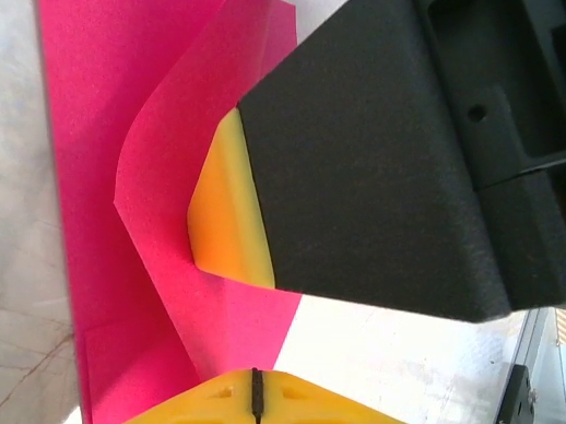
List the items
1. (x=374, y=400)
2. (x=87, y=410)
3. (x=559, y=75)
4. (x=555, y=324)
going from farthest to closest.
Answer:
(x=555, y=324) → (x=374, y=400) → (x=87, y=410) → (x=559, y=75)

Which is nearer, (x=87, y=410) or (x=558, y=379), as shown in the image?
(x=87, y=410)

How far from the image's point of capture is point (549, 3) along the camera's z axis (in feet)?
0.22

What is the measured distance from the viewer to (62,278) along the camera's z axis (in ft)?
0.30

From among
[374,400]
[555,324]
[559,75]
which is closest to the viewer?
[559,75]

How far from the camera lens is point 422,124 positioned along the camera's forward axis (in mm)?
68

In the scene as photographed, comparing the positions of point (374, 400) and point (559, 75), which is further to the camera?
point (374, 400)

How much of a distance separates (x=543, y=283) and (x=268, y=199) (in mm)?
45

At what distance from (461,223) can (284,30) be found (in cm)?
11.5

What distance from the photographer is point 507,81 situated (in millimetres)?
70

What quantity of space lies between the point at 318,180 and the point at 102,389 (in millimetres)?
71

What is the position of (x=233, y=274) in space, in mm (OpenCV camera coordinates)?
(-10, 12, 84)

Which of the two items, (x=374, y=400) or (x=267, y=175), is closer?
(x=267, y=175)

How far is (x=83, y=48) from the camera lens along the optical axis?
0.316ft

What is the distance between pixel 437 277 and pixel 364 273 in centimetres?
1.1

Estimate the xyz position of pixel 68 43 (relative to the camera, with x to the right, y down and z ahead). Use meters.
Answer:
(-0.048, -0.038, 0.094)

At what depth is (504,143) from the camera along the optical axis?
69mm

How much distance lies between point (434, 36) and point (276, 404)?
0.220ft

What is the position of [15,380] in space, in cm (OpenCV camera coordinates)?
(-5.4, 3.4, 8.2)

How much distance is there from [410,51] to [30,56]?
76 millimetres

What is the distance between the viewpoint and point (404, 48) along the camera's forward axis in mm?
70

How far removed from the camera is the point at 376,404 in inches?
7.90

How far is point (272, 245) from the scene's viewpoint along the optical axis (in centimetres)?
7.7
